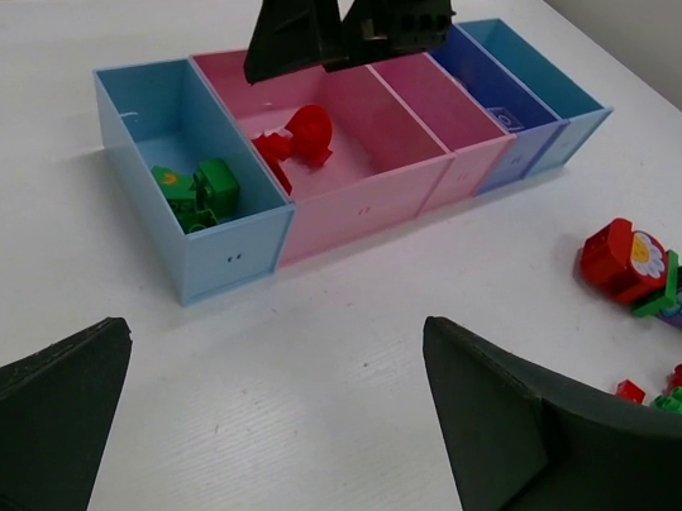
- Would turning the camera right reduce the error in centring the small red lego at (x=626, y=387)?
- Yes
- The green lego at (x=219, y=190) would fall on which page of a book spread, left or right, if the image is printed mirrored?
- Right
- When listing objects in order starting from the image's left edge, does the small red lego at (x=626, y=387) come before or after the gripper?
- After
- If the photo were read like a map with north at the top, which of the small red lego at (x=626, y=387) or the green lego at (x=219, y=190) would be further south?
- The small red lego
